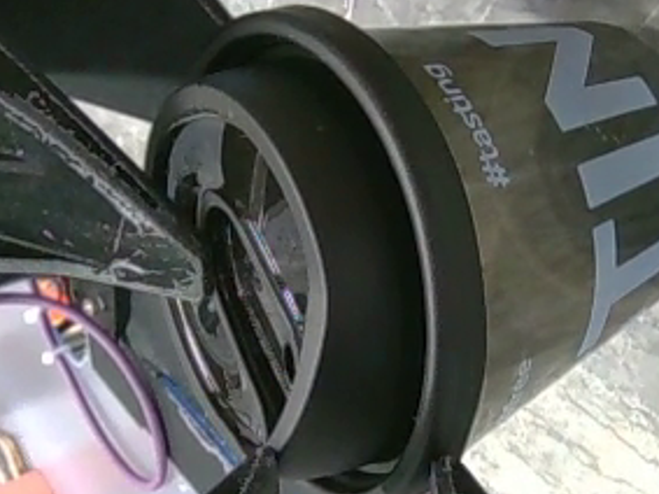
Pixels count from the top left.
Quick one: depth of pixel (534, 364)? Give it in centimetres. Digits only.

15.4

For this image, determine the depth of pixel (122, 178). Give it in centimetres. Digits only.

16.4

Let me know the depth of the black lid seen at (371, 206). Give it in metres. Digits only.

0.137

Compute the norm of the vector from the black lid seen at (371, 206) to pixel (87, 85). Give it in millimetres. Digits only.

103

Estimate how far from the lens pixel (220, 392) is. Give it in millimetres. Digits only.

178

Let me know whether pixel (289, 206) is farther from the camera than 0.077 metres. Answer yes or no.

yes

